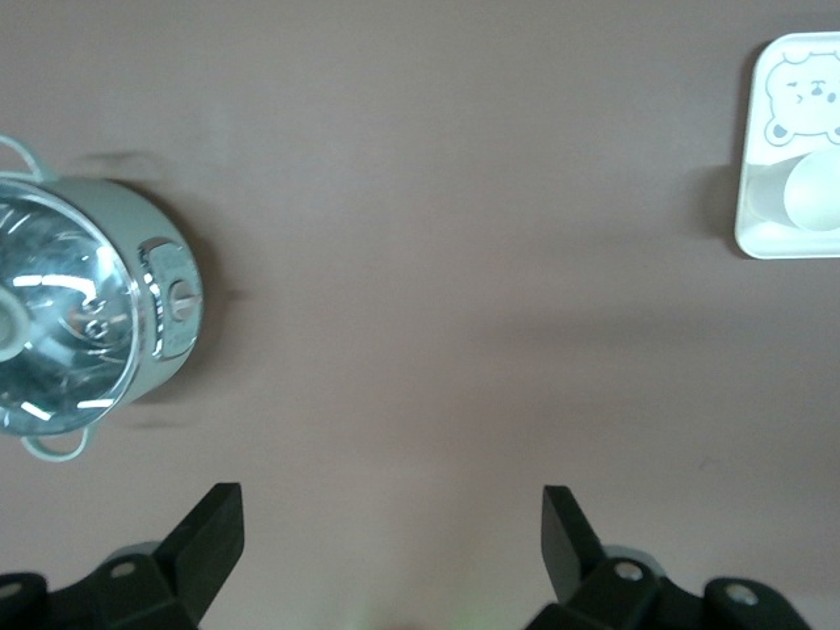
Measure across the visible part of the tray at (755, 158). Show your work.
True size ≈ 22.2 cm
Edges: (786, 34), (786, 259)
Size in the image = 259 - 34 = 225 px
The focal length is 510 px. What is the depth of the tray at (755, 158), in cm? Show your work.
Depth = focal length * true size / size in the image = 510 * 22.2 / 225 = 50.3 cm
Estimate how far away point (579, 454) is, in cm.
61.7
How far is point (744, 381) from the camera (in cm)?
58.9
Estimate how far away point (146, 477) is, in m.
0.647
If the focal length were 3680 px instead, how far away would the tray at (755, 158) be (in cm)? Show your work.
Depth = focal length * true size / size in the image = 3680 * 22.2 / 225 = 363.1 cm
